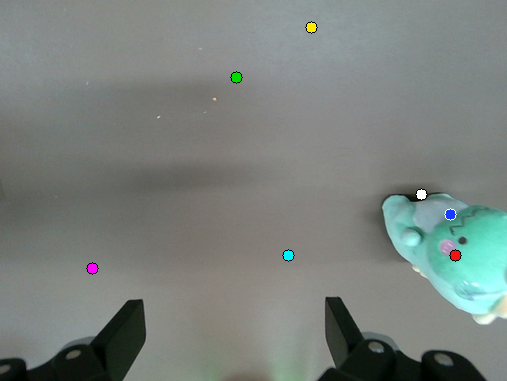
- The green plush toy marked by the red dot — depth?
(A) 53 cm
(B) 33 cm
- B
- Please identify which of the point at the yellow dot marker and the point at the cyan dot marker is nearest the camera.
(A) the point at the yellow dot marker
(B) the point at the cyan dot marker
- A
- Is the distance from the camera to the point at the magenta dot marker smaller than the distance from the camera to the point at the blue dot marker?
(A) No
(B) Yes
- A
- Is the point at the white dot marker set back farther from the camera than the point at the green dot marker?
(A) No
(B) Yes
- B
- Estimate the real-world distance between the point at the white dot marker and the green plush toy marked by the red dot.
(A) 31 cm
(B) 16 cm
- B
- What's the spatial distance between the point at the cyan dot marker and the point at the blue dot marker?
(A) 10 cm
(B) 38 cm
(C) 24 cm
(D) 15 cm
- C
